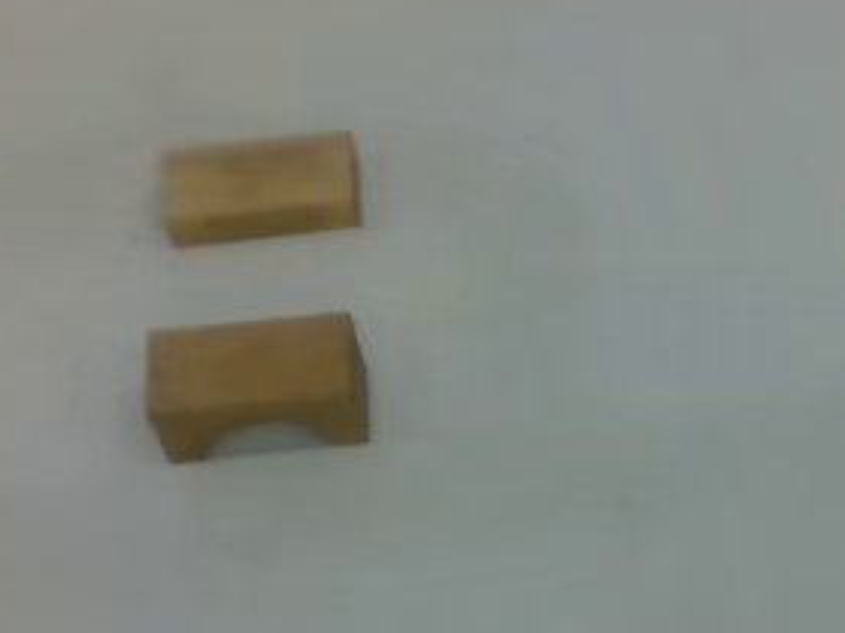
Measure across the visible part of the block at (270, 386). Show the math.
Real size ≈ 6.3 cm
Edge pixels: (150, 398), (365, 378)
Apparent size = √((365 - 150)² + (398 - 378)²) = 216 px
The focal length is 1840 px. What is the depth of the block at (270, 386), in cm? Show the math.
Depth = focal length · real size / apparent size = 1840 · 6.3 / 216 = 53.7 cm
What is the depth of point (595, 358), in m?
0.583
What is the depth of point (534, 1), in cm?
66.4
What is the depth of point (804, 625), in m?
0.531
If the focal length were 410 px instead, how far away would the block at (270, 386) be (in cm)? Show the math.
Depth = focal length · real size / apparent size = 410 · 6.3 / 216 = 12.0 cm
